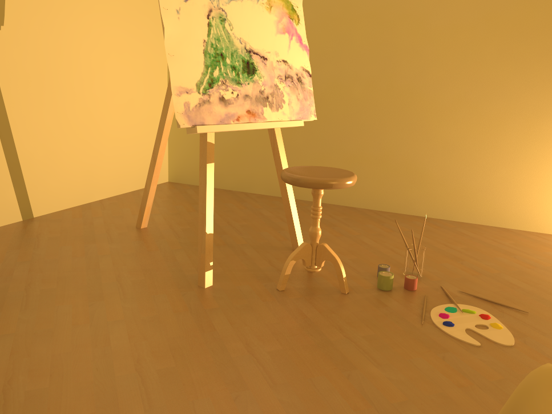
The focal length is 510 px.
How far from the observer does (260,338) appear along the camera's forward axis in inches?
75.2

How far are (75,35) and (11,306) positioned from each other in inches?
83.8

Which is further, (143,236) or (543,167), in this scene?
(543,167)

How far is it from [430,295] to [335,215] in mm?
1443

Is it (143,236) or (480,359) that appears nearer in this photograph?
(480,359)

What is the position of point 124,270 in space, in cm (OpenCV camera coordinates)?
(-75, 32, 251)

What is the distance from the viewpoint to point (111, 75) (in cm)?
384

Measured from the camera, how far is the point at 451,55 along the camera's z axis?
3522 millimetres

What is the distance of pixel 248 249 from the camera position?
2.91m

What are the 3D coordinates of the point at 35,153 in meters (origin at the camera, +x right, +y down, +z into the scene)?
(-1.57, -0.35, 3.30)

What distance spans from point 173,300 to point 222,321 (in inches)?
11.4

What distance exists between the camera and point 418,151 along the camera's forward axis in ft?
12.3

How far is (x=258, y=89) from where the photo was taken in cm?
255

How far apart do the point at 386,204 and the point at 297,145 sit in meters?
0.86

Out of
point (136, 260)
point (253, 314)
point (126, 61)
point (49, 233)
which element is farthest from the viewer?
point (126, 61)

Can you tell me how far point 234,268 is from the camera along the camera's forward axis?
8.58 feet

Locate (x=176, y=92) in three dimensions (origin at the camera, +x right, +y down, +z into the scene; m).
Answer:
(-0.42, -0.48, 2.14)

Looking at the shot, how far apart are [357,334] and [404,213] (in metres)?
2.07

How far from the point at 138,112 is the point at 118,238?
1538 mm

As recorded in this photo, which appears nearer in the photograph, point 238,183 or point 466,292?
point 466,292

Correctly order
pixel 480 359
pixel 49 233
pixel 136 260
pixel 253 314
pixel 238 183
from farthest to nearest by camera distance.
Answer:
pixel 238 183 > pixel 49 233 > pixel 136 260 > pixel 253 314 > pixel 480 359

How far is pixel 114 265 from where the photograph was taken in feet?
8.47

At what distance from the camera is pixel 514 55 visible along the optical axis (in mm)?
3368
